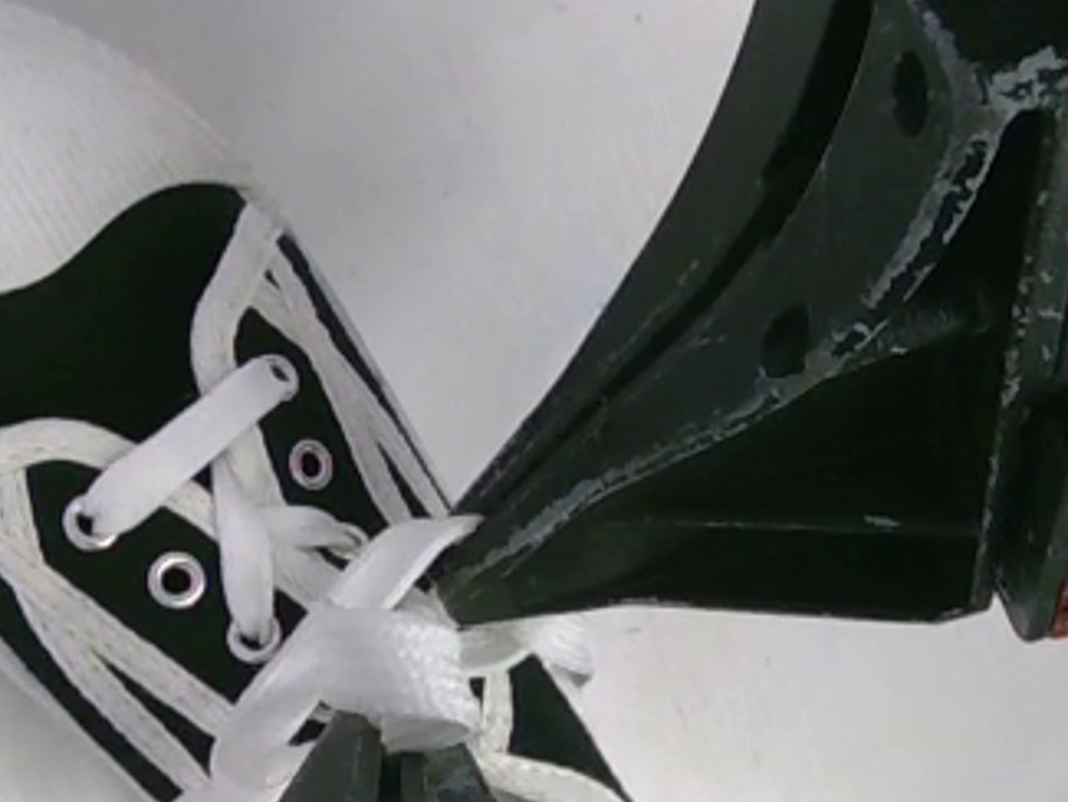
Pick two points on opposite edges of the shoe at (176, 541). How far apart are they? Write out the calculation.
Real size ≈ 8.2 cm
Opposite edges: (0, 663), (386, 396)
Size in the image = √((386 − 0)² + (663 − 396)²) = 469 px
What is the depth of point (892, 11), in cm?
12.0
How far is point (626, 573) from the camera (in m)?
0.20
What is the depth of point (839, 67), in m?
0.14
